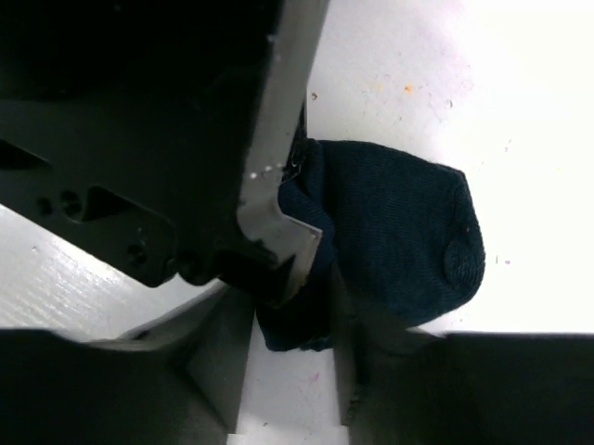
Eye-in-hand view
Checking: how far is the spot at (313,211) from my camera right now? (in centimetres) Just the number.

14

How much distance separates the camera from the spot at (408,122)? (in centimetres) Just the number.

16

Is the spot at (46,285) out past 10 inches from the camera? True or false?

False

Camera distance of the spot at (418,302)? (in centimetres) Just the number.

15

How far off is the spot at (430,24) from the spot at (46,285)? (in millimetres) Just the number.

192

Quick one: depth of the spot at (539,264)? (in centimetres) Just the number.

18

